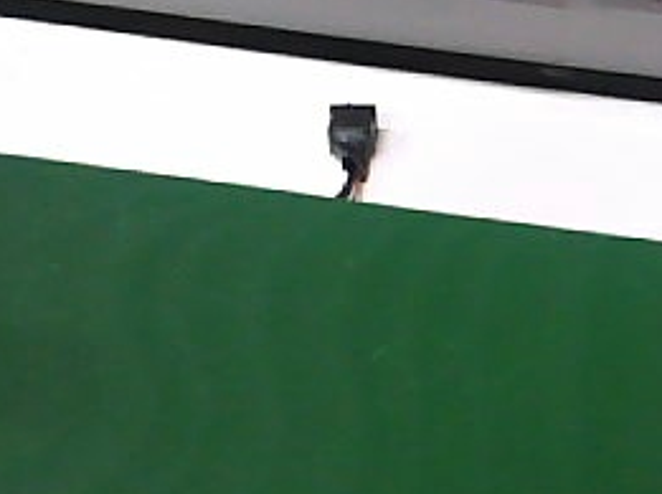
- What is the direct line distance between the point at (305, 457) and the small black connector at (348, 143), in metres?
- 0.224 m
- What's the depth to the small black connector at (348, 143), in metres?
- 0.547 m
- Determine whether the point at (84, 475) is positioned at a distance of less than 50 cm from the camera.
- yes
